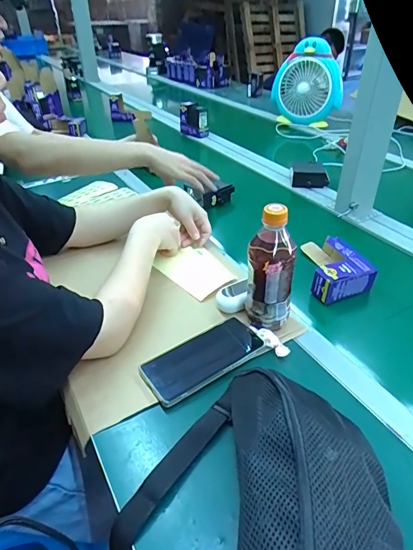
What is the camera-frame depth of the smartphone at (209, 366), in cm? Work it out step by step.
Edges: (150, 390), (252, 331)
Physical size across the view ≈ 16.2 cm
Size in the image = sqrt((252 - 150)^2 + (390 - 331)^2) = 118 px
Focal length ≈ 390 px
Distance = focal length * physical size / size in the image = 390 * 16.2 / 118 = 53.5 cm
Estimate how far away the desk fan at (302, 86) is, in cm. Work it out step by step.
Edges: (308, 36), (308, 125)
Physical size across the view ≈ 32.7 cm
Size in the image = 125 - 36 = 89 px
Distance = focal length * physical size / size in the image = 390 * 32.7 / 89 = 143.3 cm
